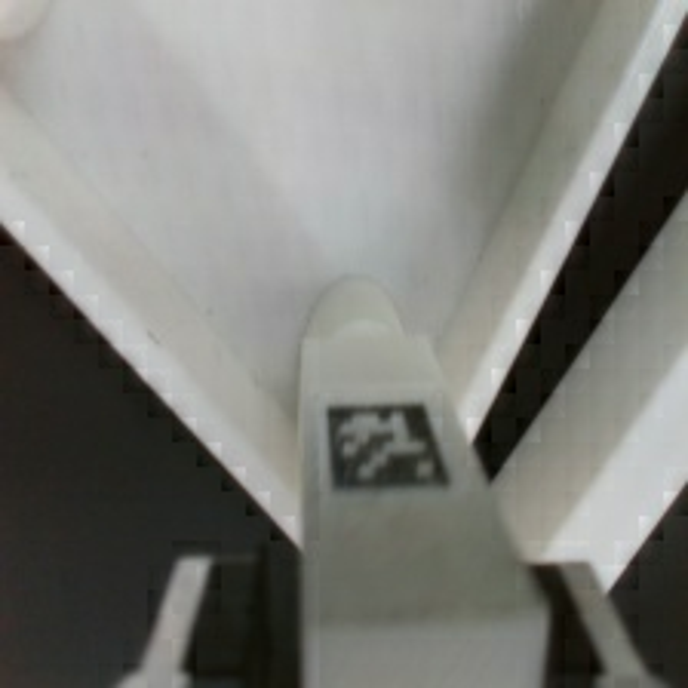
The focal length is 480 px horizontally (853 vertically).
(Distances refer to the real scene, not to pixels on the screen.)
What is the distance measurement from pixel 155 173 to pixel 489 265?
96mm

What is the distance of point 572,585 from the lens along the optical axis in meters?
0.082

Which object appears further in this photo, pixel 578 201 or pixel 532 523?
pixel 532 523

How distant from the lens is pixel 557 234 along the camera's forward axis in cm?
12.2

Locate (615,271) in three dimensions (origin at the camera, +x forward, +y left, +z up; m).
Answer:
(0.154, -0.084, 0.012)

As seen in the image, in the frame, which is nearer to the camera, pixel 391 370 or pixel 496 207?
pixel 391 370

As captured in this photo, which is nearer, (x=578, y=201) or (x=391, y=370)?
(x=391, y=370)

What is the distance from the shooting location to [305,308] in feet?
0.472

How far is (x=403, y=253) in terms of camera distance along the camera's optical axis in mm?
144

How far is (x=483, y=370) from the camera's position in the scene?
0.127 metres

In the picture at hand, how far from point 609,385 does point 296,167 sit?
0.321 feet

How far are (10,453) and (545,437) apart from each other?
162mm

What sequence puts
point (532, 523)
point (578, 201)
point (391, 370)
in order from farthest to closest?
point (532, 523)
point (578, 201)
point (391, 370)

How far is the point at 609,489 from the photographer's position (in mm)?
138

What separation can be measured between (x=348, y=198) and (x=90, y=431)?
8.6 cm

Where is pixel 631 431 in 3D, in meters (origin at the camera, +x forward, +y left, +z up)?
(0.135, -0.078, -0.015)

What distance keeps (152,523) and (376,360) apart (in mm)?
87

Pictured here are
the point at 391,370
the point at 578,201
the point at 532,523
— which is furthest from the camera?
the point at 532,523

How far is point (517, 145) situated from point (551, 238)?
0.027 metres

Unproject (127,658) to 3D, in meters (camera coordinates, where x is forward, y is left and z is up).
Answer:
(0.160, 0.073, -0.059)

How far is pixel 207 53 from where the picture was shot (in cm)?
12.9

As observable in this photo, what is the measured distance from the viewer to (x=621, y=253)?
0.153 metres

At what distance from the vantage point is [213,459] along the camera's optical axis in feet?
0.494
